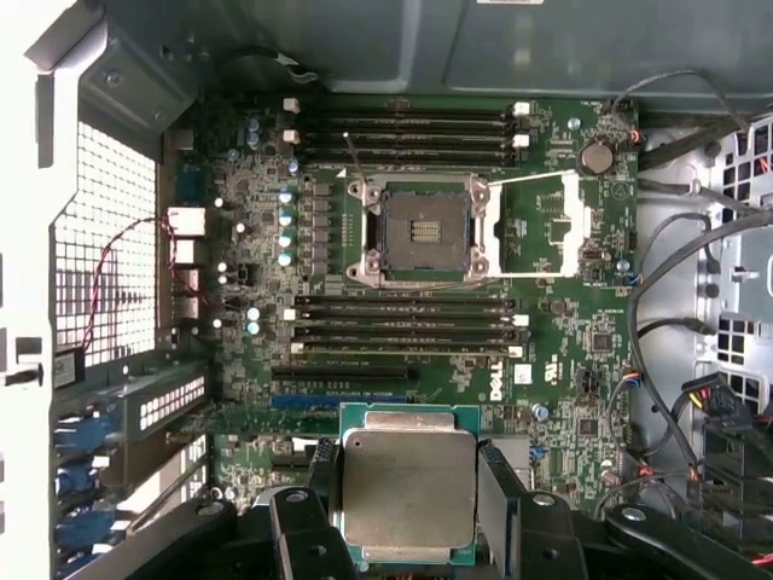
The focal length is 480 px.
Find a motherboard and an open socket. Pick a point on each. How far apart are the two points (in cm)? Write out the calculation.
Motherboard: pixel (556, 326), depth ≈ 32.5 cm
Open socket: pixel (420, 230), depth ≈ 32.1 cm
Gap across the image ≈ 11.3 cm
Depth gap = 32.5 − 32.1 = 0.4 cm
Distance = √(gap across the image² + depth gap²) = √(11.3² + 0.4²) = 11.3 cm
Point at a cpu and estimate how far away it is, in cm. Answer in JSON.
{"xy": [407, 489], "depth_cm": 15.3}
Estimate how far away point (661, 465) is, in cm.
32.6
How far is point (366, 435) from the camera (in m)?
0.153
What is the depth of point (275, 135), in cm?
32.2
